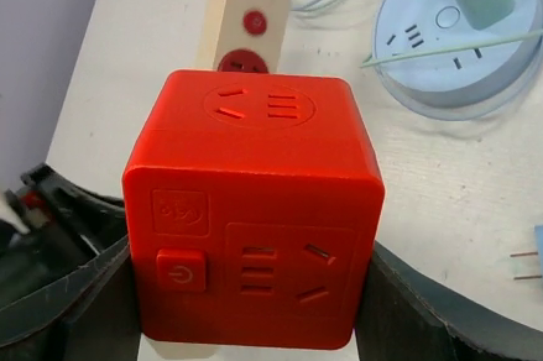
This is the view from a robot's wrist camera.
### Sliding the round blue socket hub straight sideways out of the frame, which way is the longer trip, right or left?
left

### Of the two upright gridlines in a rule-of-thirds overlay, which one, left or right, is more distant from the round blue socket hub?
left

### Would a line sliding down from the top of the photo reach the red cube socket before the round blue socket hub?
no

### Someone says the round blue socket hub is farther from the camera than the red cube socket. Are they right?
yes

